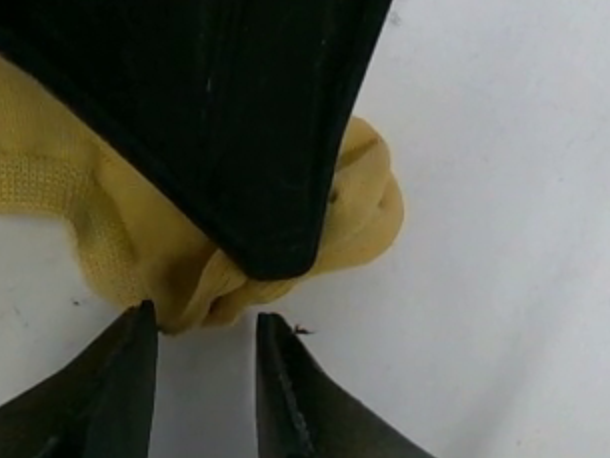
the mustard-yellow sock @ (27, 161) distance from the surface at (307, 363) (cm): 7.2
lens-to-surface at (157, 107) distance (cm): 11.9
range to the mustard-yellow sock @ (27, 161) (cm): 14.8
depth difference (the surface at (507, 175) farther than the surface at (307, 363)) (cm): 8.4
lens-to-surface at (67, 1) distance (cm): 10.6
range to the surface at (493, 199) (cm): 19.6
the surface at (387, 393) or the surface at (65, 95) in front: surface at (65, 95)
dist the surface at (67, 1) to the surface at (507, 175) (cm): 12.6
